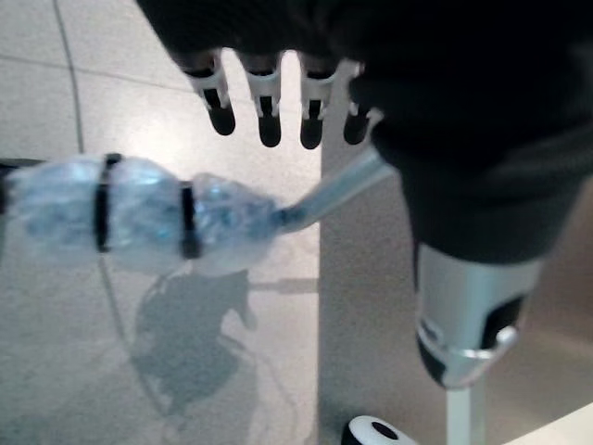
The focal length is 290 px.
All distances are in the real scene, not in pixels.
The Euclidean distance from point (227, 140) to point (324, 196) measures 0.296 m.
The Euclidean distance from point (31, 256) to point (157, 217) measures 0.320 m.
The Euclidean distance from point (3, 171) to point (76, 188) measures 0.281 m.
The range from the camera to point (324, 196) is 0.180 m.
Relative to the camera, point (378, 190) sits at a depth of 0.512 m.
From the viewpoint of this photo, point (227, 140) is 0.422 m away.
